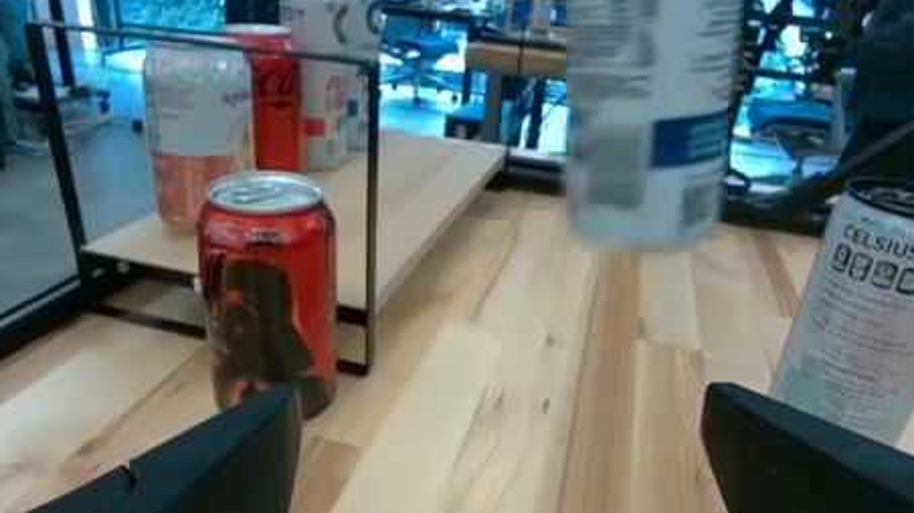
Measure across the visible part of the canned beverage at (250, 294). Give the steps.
Physical span ≈ 5.9 cm
Endpoints: (204, 296), (335, 293)
Span in pixels = √((335 - 204)² + (296 - 293)²) = 131 px
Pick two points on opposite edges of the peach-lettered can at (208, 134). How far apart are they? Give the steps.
Physical span ≈ 6.2 cm
Endpoints: (148, 134), (251, 134)
Span in pixels = 251 - 148 = 103 px
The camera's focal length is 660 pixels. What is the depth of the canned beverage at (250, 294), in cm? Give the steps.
Depth = focal length × physical span / span in pixels = 660 × 5.9 / 131 = 29.7 cm
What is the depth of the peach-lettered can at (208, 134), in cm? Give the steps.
Depth = focal length × physical span / span in pixels = 660 × 6.2 / 103 = 39.7 cm
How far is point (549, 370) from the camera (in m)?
0.407
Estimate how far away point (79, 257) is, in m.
0.421
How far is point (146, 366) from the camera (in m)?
0.376
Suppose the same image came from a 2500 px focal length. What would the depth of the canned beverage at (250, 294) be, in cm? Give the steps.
Depth = focal length × physical span / span in pixels = 2500 × 5.9 / 131 = 112.6 cm
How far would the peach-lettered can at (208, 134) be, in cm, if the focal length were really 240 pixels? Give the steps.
Depth = focal length × physical span / span in pixels = 240 × 6.2 / 103 = 14.4 cm
